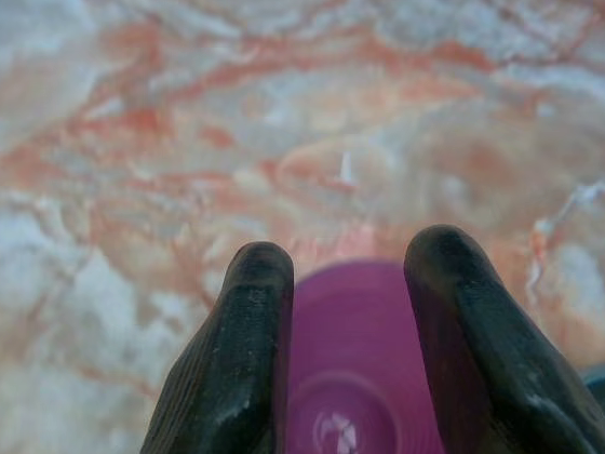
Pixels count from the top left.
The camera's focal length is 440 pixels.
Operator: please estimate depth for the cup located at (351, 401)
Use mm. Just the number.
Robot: 200
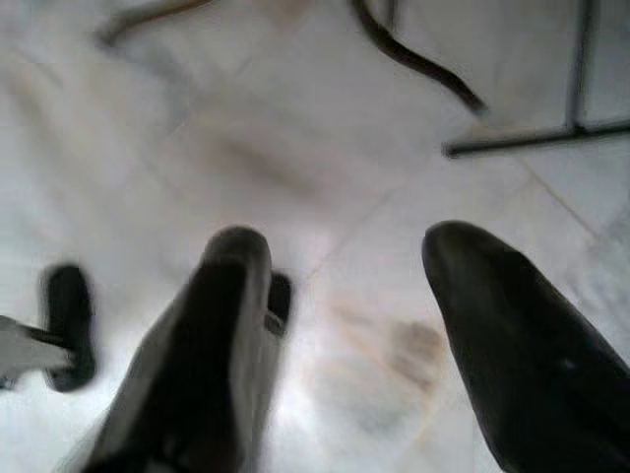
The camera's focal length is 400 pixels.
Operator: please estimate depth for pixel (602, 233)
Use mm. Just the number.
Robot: 672
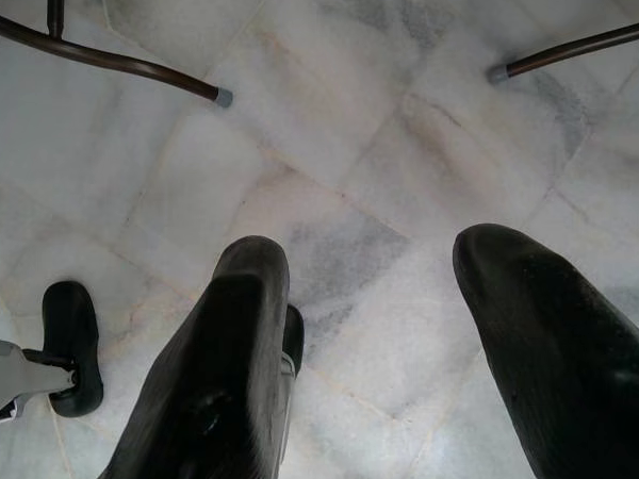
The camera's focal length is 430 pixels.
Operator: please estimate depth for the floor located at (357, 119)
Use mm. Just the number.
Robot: 682
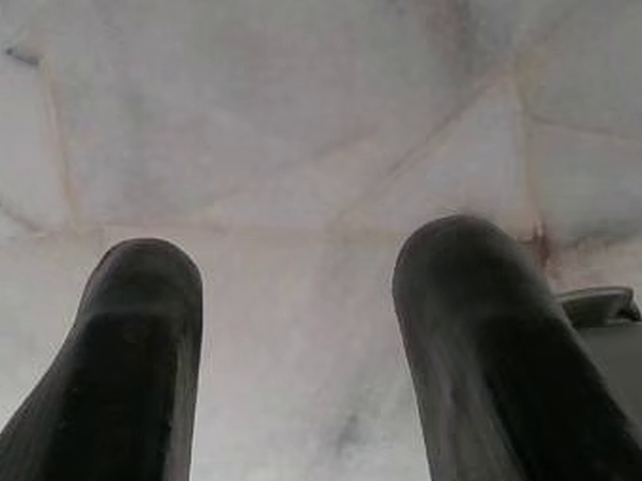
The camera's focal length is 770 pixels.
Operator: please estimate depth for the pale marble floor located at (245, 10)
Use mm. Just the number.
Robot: 635
